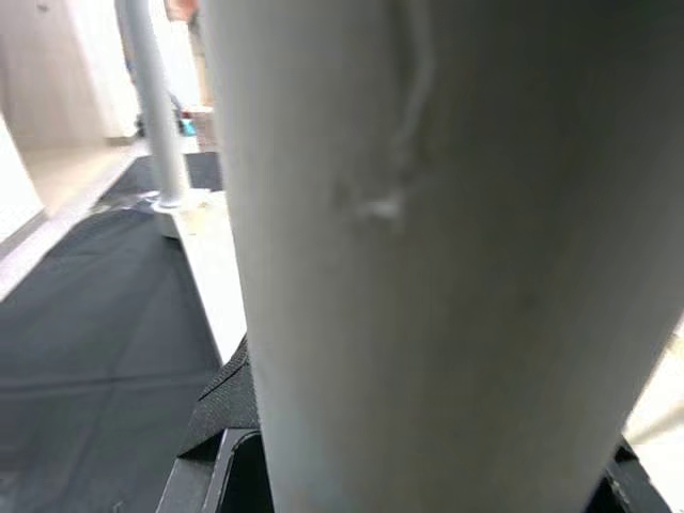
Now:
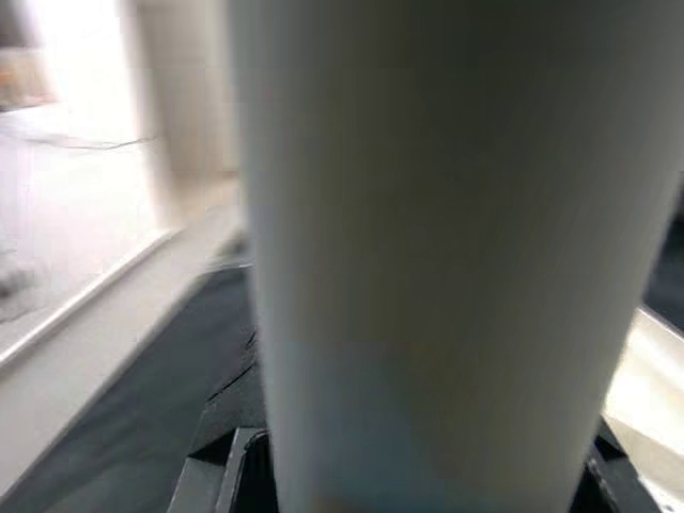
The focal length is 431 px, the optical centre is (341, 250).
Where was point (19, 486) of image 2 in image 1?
out of view
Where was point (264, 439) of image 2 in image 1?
on the gripper
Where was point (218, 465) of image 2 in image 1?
on the gripper
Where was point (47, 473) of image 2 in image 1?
out of view
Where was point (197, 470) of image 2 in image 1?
on the gripper
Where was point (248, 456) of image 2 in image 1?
on the gripper
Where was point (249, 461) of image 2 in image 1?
on the gripper
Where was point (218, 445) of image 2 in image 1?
on the gripper
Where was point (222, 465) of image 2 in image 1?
on the gripper
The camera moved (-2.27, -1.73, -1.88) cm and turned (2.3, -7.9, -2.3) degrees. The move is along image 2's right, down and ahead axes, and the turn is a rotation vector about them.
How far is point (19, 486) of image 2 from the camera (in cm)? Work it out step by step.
In image 1: out of view, so can't triangulate
Estimated depth ≈ 30.1 cm
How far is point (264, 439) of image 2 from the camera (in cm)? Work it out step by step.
In image 1: it moves with the camera, so can't triangulate
Estimated depth ≈ 6.6 cm
